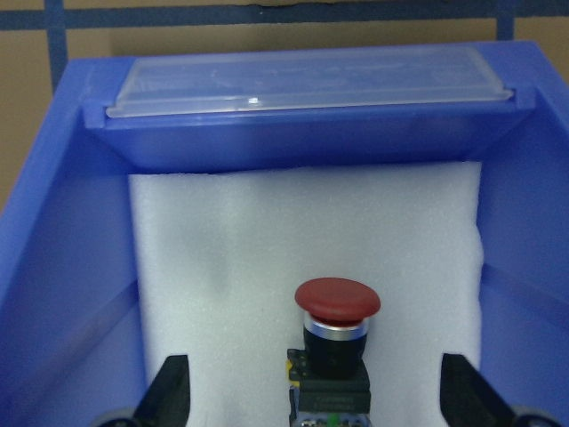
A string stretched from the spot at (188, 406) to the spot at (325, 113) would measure 12.0 centimeters.
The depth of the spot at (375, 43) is 22.1 centimeters.
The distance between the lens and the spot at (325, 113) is 16.2 centimeters.
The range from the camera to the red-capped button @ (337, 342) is 17.9 centimeters.
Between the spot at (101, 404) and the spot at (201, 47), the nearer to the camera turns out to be the spot at (101, 404).
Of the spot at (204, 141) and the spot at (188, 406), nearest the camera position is the spot at (188, 406).
